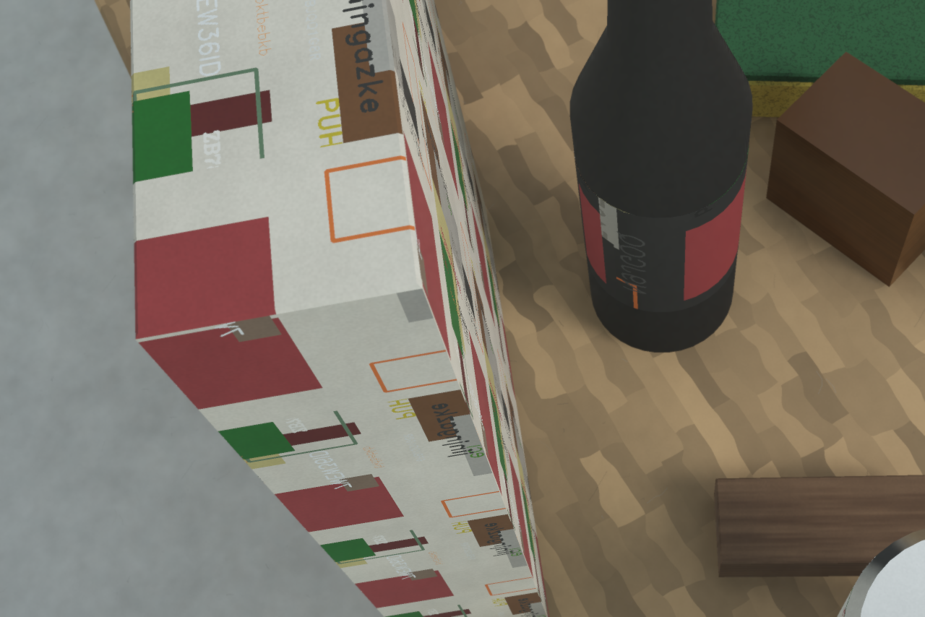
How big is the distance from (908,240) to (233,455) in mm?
835

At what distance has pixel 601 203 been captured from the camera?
1.475 feet

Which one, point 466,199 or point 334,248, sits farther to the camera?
point 466,199

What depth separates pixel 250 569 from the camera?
1180mm

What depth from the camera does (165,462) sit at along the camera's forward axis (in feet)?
4.058

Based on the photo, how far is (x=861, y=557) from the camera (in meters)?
0.476

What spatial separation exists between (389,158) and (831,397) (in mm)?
328

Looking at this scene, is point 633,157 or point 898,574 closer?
point 898,574

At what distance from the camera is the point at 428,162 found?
301mm

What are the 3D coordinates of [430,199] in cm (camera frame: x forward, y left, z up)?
(28.8, 0.7, 2.4)

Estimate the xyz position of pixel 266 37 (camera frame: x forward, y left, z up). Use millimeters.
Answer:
(264, 40, 55)

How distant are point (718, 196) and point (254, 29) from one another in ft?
0.713

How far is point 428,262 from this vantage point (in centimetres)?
25.6

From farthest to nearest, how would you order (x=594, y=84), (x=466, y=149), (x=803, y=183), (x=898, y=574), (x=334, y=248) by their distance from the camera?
(x=803, y=183) > (x=466, y=149) > (x=594, y=84) > (x=898, y=574) > (x=334, y=248)

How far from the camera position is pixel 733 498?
49.2 cm

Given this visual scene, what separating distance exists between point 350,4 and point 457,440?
0.341ft

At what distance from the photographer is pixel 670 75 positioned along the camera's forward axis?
39.1 cm

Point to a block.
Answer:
[855,167]
